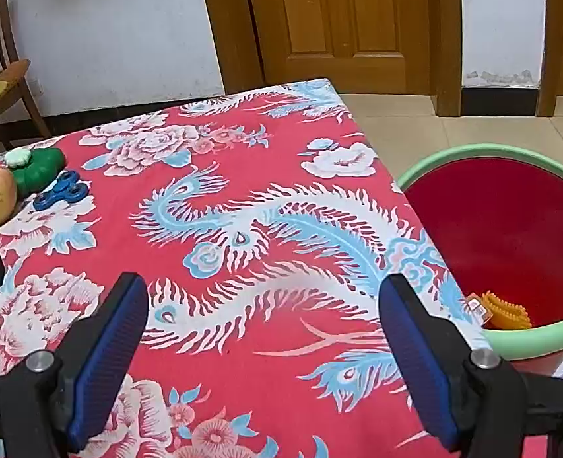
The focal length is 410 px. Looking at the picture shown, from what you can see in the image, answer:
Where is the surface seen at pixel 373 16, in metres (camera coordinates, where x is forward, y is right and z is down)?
(1.528, 0.402, -0.889)

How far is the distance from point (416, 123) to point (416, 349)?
156.5cm

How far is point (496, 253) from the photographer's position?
1.504 ft

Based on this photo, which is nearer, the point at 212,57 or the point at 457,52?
the point at 457,52

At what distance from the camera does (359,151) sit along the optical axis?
39.3 centimetres

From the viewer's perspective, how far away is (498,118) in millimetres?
1446

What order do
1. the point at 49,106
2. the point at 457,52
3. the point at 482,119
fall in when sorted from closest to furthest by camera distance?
the point at 457,52 → the point at 482,119 → the point at 49,106

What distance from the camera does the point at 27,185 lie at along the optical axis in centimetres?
42.3

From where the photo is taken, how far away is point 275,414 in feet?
0.68

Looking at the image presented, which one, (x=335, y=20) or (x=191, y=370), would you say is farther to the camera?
(x=335, y=20)

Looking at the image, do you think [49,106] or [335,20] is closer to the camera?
[335,20]

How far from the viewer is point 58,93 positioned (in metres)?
1.81

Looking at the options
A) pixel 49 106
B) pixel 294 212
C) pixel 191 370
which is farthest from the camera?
pixel 49 106

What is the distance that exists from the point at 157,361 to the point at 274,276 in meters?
0.10

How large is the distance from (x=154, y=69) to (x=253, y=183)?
1530mm

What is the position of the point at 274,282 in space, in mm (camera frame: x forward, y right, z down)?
(281, -5, 37)

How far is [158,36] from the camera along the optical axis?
1534 mm

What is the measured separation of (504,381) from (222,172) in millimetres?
356

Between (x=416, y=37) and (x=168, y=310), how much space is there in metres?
1.66

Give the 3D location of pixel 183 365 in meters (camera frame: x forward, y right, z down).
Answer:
(0.239, -0.060, 0.086)

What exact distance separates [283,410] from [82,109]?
6.778 feet

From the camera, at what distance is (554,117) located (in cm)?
138.4

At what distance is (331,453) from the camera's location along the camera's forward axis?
0.18 m
